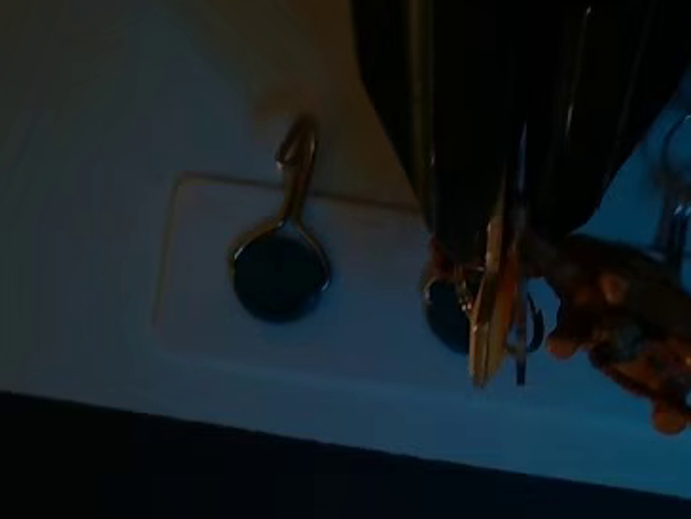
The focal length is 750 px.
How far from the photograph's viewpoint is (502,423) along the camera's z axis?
165mm

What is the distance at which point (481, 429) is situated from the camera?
0.165m

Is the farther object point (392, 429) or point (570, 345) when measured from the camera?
point (392, 429)

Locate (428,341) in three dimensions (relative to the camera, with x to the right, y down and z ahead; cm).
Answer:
(1.8, 1.8, 16.5)

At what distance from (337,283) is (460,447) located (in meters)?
0.046

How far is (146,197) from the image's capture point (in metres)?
0.169

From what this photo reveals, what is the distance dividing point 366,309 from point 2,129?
0.086 meters

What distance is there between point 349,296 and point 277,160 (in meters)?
0.033

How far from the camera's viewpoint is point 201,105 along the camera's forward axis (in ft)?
0.544

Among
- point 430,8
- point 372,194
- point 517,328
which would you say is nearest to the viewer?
point 430,8

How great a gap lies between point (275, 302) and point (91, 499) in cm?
6.4

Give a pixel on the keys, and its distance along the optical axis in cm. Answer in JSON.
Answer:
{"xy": [496, 309], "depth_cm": 9.5}

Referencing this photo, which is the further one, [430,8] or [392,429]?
[392,429]

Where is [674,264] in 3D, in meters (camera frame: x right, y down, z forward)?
(0.070, 0.001, 0.154)

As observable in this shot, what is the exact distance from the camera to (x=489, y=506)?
6.53 inches

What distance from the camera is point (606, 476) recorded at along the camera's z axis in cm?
16.2

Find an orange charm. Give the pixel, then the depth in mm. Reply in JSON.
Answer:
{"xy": [635, 324], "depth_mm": 91}

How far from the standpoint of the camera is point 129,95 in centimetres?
16.8

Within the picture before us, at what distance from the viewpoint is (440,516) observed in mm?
167
